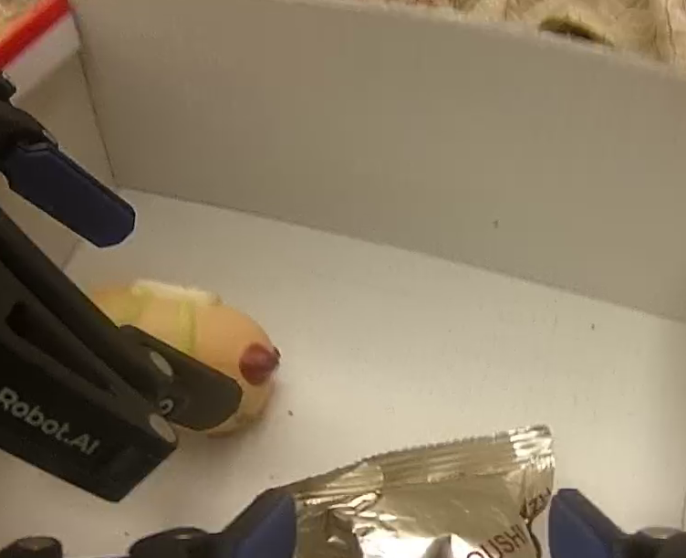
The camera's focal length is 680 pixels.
[INFO] camera depth of point x=324, y=92 (metres): 0.24
[INFO] camera depth of point x=41, y=16 (metres): 0.24
[INFO] camera depth of point x=486, y=52 (metres): 0.21
[INFO] camera depth of point x=157, y=520 (metres): 0.22
[INFO] camera depth of point x=182, y=237 (metres): 0.30
[INFO] camera depth of point x=406, y=520 (metres): 0.16
[INFO] depth reading for point x=140, y=1 (metres): 0.24
